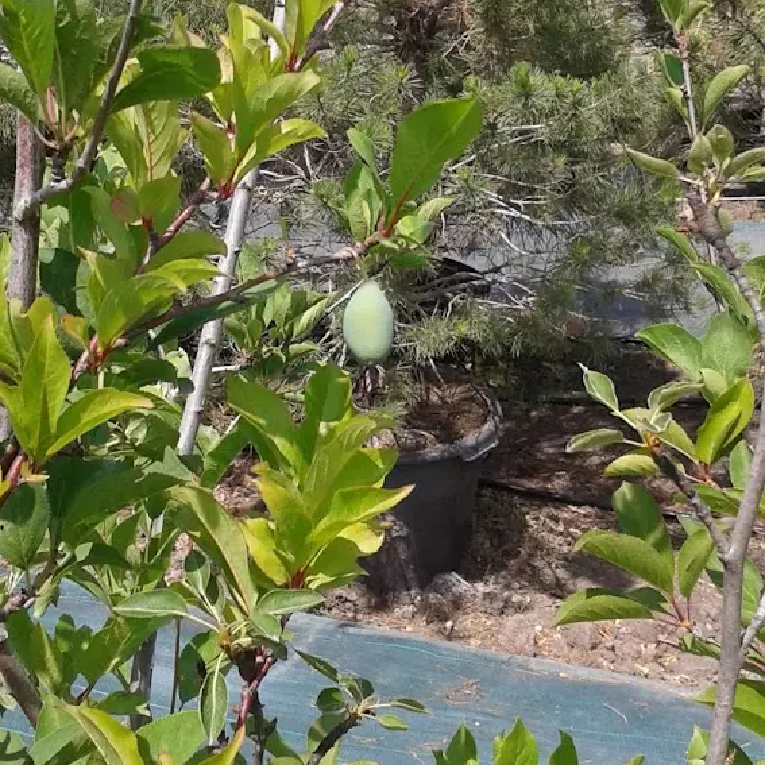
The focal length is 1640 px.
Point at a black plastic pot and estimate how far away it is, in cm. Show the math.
Pixel: (435, 509)
Opposite edges: (387, 595), (493, 397)
Span in the image = √((493 − 387)² + (595 − 397)²) = 225 px
True span ≈ 31.7 cm
Distance from the camera = focal length × true span ÷ span in the image = 1640 × 31.7 ÷ 225 = 231.1 cm
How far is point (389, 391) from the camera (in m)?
2.304
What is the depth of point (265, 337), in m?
1.039
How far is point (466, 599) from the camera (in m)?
2.311
